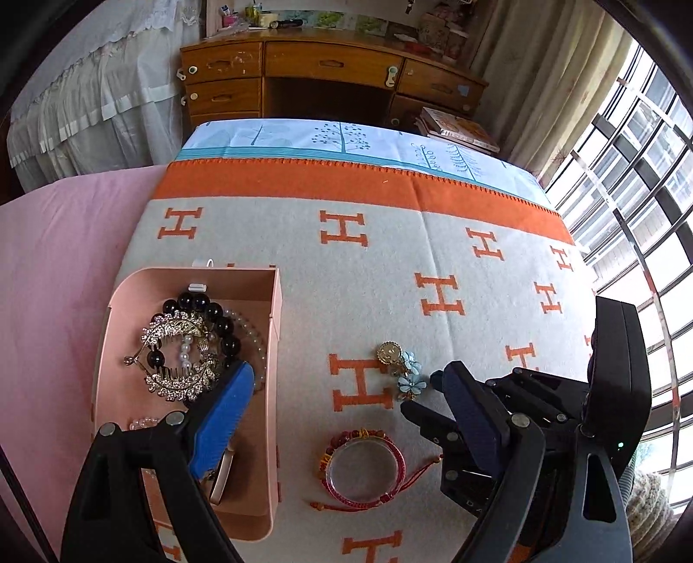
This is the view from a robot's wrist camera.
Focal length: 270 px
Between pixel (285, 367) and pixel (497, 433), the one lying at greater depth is pixel (285, 367).
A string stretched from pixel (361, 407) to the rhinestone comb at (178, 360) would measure 5.7 inches.
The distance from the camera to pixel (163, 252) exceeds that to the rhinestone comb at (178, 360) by 1.8 inches.
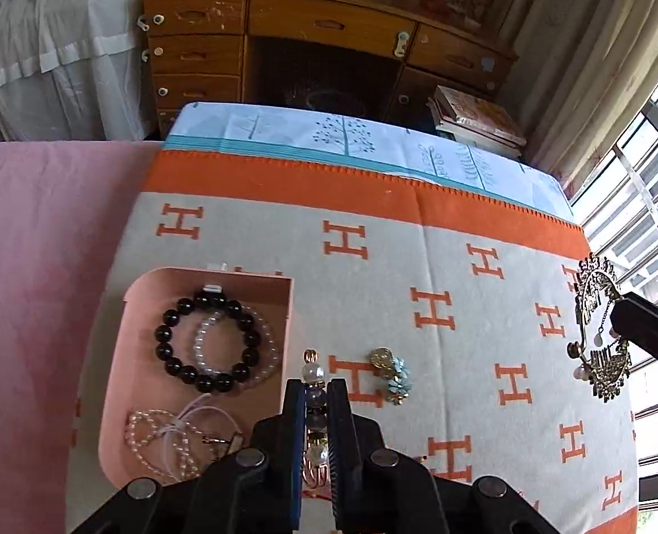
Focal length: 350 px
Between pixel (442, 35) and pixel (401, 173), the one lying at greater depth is pixel (442, 35).
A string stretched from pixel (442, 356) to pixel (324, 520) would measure 7.2 inches.
